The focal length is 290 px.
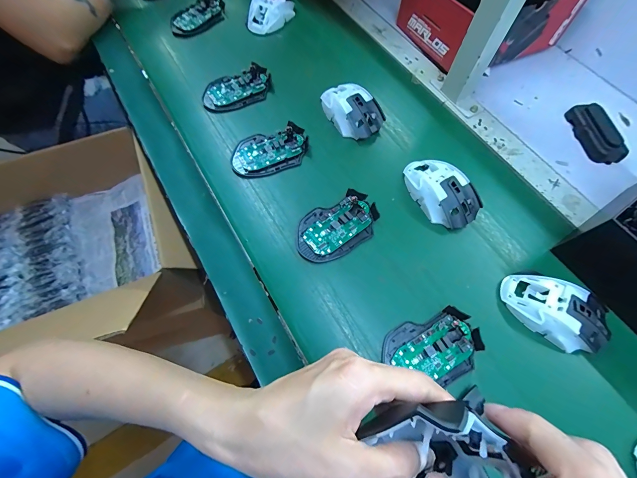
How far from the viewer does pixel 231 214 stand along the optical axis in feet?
1.31

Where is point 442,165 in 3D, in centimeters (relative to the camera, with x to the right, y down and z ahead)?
(17.1, -10.1, 40.3)

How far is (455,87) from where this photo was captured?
46.8 centimetres

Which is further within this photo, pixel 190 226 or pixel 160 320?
pixel 160 320

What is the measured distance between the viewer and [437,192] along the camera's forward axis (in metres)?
0.38

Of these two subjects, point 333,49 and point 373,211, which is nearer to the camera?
point 373,211

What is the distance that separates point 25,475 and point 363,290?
1.025 feet

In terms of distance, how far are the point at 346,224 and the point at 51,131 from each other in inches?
30.37

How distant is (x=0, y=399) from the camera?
19.6 cm

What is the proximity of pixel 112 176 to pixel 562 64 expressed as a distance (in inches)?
41.57

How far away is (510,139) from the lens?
0.46 meters

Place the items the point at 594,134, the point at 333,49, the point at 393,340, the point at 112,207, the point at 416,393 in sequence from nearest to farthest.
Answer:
the point at 416,393 → the point at 393,340 → the point at 594,134 → the point at 333,49 → the point at 112,207

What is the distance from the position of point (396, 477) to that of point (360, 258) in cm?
24.8

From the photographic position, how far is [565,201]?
41.9cm

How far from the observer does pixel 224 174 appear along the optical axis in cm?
42.2

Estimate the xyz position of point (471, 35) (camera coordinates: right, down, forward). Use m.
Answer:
(0.214, -0.283, 0.407)

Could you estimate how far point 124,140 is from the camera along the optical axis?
0.69 meters

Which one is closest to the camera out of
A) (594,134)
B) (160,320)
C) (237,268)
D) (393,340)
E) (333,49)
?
(393,340)

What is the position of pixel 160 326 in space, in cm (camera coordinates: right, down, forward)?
(-36.2, 20.0, 67.0)

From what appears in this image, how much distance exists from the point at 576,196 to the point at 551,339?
223 mm

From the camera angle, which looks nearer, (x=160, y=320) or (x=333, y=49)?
(x=333, y=49)

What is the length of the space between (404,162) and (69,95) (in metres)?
0.74

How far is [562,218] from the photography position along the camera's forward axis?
41.0 centimetres
